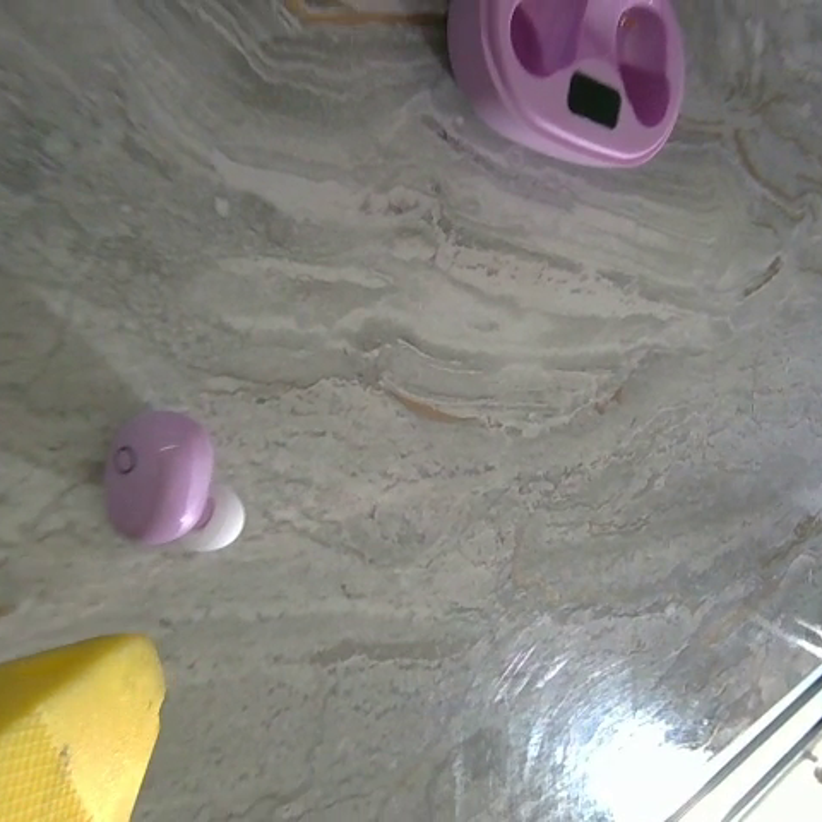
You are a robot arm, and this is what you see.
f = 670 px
Q: Measuring the gap starting at the tiny pink earbud at (163, 500) and ending at the gripper, which direction would the ruler point, from the camera's view, right or left?
A: right
Q: In a per-half count of items, which half's total, right or left, does the tiny pink earbud at (163, 500) not add to?
A: right
Q: To drop the pink charging case at (574, 77) out of the shot soonest, which way should the camera pan, left or right?
A: left
